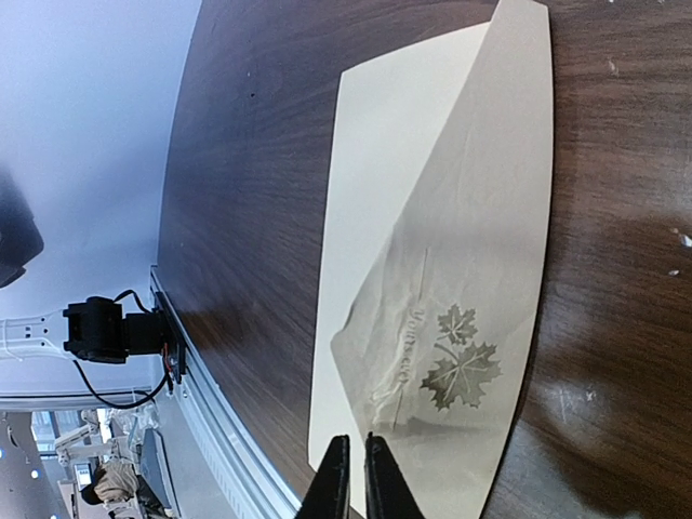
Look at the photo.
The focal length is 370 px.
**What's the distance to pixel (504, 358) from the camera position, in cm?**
10.4 cm.

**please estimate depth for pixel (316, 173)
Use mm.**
194 mm.

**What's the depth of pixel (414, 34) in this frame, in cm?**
13.7 cm.

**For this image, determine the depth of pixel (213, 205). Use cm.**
33.6 cm.

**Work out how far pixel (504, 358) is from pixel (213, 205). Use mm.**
305 mm.

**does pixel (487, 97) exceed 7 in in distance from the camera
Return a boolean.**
False

